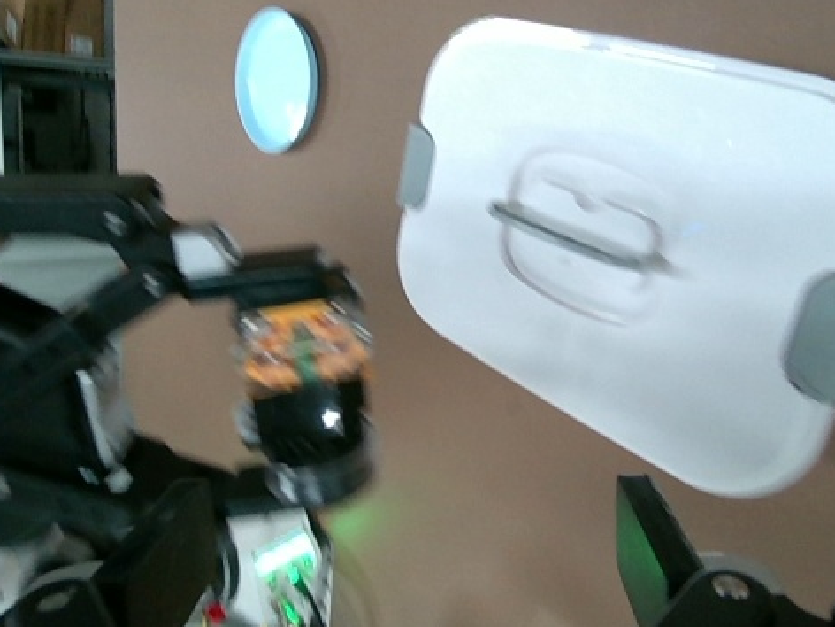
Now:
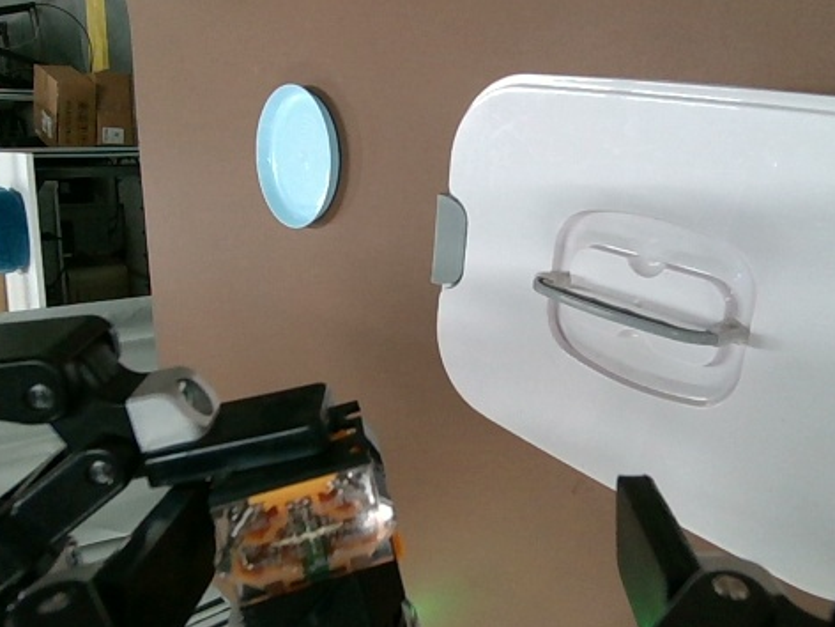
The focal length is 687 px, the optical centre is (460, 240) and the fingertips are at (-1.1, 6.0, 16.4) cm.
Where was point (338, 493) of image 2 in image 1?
[329, 320]
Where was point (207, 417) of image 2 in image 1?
[235, 259]
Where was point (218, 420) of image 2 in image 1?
[243, 263]
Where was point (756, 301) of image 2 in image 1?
[677, 238]
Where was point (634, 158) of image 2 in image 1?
[588, 104]
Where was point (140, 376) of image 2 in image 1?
[176, 223]
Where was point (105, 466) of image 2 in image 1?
[155, 283]
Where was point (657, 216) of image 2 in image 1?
[602, 158]
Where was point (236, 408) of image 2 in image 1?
[254, 257]
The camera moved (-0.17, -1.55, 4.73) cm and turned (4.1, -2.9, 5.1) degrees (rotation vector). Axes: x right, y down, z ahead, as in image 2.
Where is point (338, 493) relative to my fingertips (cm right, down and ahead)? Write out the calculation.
Same point in image 1: (329, 320)
Lens distortion: small
With the camera's turn undone = (329, 320) rotated by (-4.1, 2.9, -5.1) degrees = (373, 379)
Disparity in y = 379 - 493 = -114 px
Pixels from centre = 379 - 240 = 139 px
Depth = (focal length × move down - pixels from centre × move ahead) / disparity = (687 × (-1.55) - 139 × 4.73) / (-114) = (-1064.85 - 657.47) / (-114) = -1722.32 / (-114) = 15.1 cm
Right of the camera = (x - centre x) × depth / focal length = (338 - 460) × 15.1 / 687 = -2.7 cm
Down from the camera = (y - centre y) × depth / focal length = (493 - 240) × 15.1 / 687 = 5.6 cm
Offset = (right, down, depth) - fingertips = (-2.7, 5.6, 15.1) - (-1.1, 6.0, 16.4) = (-1.6, -0.4, -1.3) cm
Is that point where the fingertips would close? yes
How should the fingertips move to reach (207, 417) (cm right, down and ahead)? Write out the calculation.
Same point in image 1: (235, 259)
Lens distortion: small
With the camera's turn undone = (235, 259) rotated by (-4.1, 2.9, -5.1) degrees = (276, 326)
Disparity in y = 326 - 417 = -91 px
Pixels from centre = 326 - 240 = 86 px
Depth = (focal length × move down - pixels from centre × move ahead) / disparity = (687 × (-1.55) - 86 × 4.73) / (-91) = (-1064.85 - 406.78) / (-91) = -1471.63 / (-91) = 16.2 cm
Right of the camera = (x - centre x) × depth / focal length = (207 - 460) × 16.2 / 687 = -6.0 cm
Down from the camera = (y - centre y) × depth / focal length = (417 - 240) × 16.2 / 687 = 4.2 cm
Offset = (right, down, depth) - fingertips = (-6.0, 4.2, 16.2) - (-1.1, 6.0, 16.4) = (-4.9, -1.8, -0.2) cm
Is that point where the fingertips would close? no
